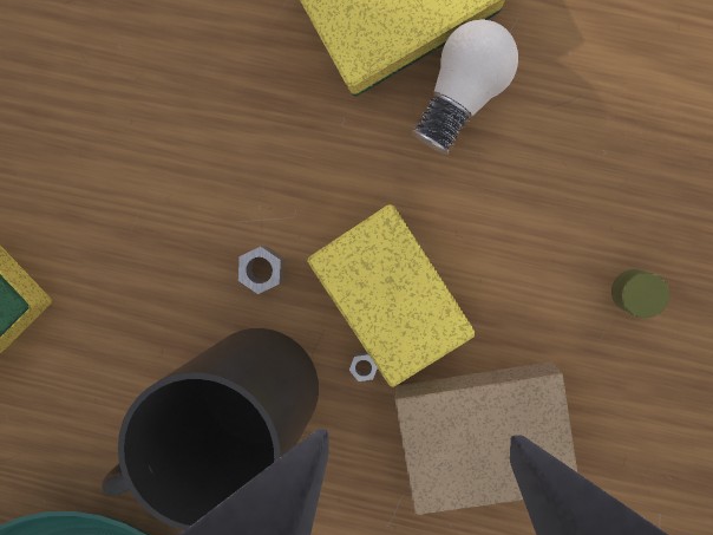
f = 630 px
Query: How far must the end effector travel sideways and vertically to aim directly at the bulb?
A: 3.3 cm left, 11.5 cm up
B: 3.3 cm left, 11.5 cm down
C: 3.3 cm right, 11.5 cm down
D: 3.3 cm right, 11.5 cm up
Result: D
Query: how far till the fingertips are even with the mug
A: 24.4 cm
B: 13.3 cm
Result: A
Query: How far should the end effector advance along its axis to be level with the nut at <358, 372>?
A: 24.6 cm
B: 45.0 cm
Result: A
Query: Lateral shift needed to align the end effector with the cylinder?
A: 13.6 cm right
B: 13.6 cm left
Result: A
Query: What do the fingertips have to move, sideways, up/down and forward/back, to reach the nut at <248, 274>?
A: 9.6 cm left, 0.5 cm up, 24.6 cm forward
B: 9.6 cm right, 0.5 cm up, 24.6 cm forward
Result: A
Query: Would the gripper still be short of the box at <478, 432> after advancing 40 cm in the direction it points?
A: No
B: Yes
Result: A
